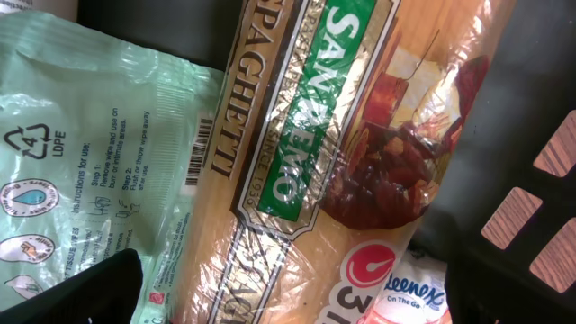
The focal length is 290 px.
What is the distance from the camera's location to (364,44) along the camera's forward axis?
0.08 metres

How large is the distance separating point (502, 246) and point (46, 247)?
16.8 centimetres

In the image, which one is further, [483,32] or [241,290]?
[241,290]

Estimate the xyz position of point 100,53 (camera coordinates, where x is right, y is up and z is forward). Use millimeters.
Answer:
(-50, 29, 77)

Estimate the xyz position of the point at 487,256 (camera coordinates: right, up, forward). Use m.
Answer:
(0.087, -0.041, 0.127)

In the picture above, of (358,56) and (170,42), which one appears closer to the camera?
(358,56)

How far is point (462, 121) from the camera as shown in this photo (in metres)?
0.08

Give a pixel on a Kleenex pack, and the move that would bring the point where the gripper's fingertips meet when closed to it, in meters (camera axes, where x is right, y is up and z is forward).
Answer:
(406, 290), offset (0.050, -0.019, 0.026)

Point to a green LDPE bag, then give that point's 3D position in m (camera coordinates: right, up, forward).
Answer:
[81, 162], at (-0.057, 0.000, 0.079)

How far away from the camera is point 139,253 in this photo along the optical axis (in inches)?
3.93

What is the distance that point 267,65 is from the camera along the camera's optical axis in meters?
0.08

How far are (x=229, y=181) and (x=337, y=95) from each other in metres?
0.04

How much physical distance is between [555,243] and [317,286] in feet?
0.30

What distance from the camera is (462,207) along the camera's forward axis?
5.56 inches

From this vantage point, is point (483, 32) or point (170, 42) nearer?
point (483, 32)

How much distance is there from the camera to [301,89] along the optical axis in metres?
0.08

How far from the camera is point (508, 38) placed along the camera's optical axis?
0.12 m

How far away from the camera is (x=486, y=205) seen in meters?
0.13

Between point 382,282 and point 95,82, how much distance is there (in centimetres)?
10.6

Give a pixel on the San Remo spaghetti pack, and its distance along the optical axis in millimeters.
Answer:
[297,135], 84 millimeters
